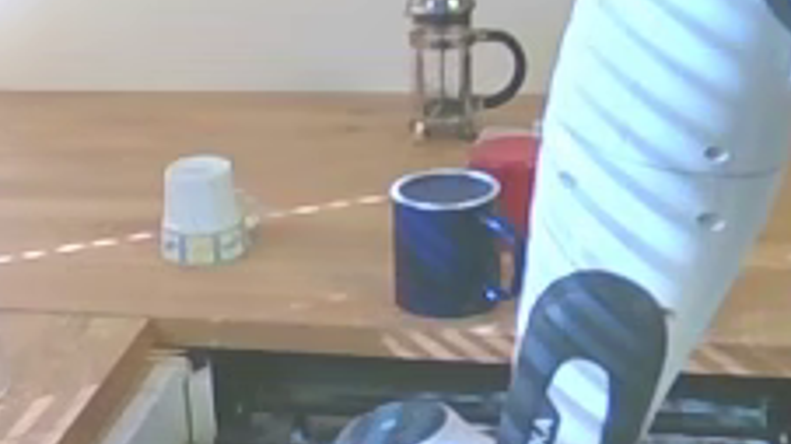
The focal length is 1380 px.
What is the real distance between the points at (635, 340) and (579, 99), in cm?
10.9
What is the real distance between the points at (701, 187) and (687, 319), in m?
0.058
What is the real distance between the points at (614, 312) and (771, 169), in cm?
9.5
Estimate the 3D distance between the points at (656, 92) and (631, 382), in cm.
12.5
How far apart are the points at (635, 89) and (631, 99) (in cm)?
0.5
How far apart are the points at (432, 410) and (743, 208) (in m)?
0.225
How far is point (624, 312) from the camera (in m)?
0.594
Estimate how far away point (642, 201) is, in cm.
60.0
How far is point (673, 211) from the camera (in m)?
0.598
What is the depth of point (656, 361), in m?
0.596
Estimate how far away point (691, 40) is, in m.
0.570
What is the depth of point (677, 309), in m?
0.600
